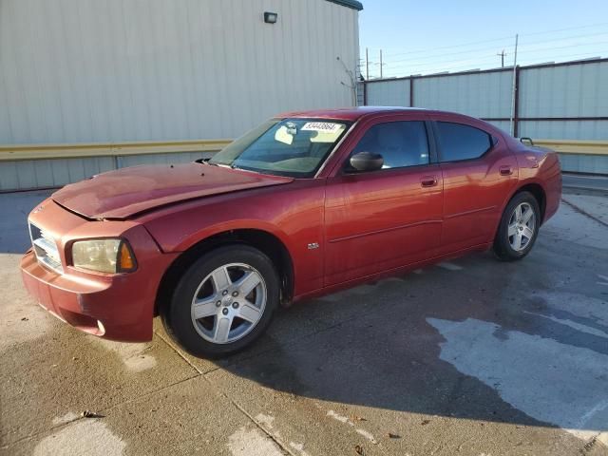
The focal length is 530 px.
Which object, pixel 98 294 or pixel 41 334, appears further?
pixel 41 334

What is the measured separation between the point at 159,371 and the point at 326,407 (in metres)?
1.08

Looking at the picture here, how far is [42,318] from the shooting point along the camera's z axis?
407cm

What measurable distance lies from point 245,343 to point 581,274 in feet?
11.6

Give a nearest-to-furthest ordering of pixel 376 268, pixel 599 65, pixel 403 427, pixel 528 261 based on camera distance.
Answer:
pixel 403 427
pixel 376 268
pixel 528 261
pixel 599 65

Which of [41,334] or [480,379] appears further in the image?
[41,334]

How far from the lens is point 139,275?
117 inches

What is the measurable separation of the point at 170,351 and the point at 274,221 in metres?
1.11

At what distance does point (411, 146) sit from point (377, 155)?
71 cm

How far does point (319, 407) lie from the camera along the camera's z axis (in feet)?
9.59

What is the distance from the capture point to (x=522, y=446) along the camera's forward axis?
2582 mm

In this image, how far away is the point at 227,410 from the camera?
2877 millimetres

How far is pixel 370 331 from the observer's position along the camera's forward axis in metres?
3.87

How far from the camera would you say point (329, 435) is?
105 inches

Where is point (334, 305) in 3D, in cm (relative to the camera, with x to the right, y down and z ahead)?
(25, 63, 434)

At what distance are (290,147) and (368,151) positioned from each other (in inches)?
24.7

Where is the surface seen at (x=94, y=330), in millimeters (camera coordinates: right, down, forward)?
(-1220, 595, 3086)

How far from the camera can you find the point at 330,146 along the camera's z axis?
405 cm

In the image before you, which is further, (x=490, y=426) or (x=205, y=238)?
(x=205, y=238)

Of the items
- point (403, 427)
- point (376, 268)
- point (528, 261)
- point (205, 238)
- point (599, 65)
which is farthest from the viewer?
point (599, 65)

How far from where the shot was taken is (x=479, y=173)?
16.1 ft

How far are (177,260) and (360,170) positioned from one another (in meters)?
1.51

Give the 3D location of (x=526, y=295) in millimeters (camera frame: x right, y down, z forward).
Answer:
(1935, 590, 4602)
